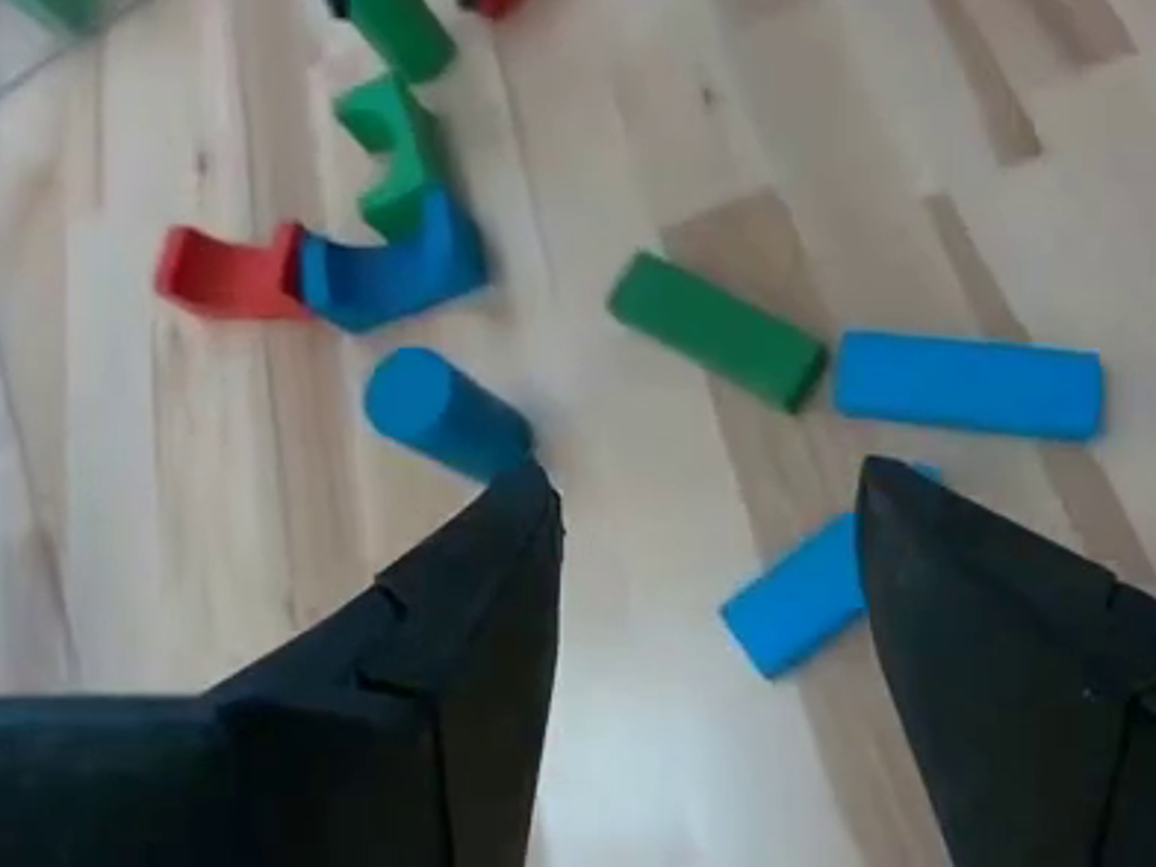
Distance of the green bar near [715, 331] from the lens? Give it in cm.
31.6
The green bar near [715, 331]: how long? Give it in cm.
7.7
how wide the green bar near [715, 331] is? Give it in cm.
2.6
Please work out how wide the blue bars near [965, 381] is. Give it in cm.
2.8
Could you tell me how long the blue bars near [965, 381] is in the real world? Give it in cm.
7.8
